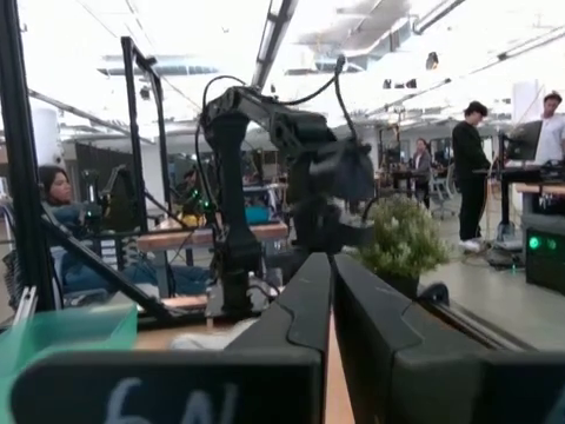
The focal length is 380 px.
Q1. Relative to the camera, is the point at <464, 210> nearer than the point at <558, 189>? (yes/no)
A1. no

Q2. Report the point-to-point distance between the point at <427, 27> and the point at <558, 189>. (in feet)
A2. 8.2 ft

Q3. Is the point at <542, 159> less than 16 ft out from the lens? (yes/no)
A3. yes

